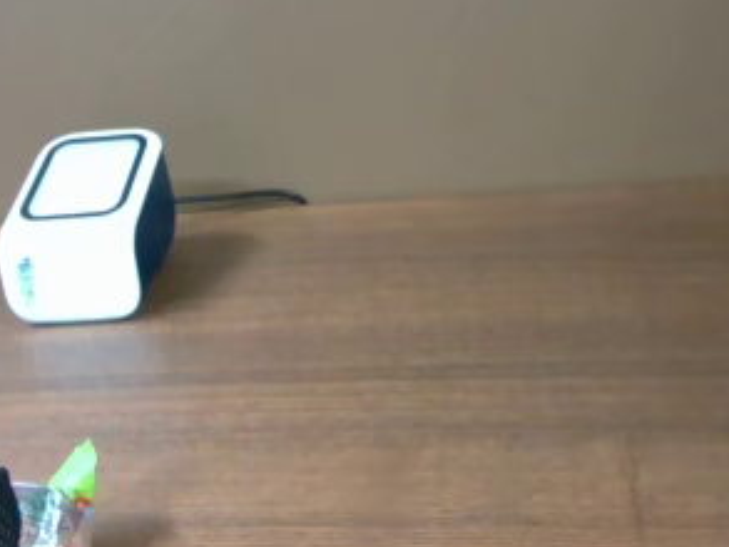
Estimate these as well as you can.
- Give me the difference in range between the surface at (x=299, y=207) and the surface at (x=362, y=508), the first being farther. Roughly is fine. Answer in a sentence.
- The front-to-back separation from the surface at (x=362, y=508) back to the surface at (x=299, y=207) is 29 cm.
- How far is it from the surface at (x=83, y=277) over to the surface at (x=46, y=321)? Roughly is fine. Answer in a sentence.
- The Euclidean distance from the surface at (x=83, y=277) to the surface at (x=46, y=321) measures 5 cm.
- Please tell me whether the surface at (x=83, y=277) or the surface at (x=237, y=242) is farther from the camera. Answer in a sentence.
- Between the surface at (x=83, y=277) and the surface at (x=237, y=242), the greater distance from the camera belongs to the surface at (x=237, y=242).
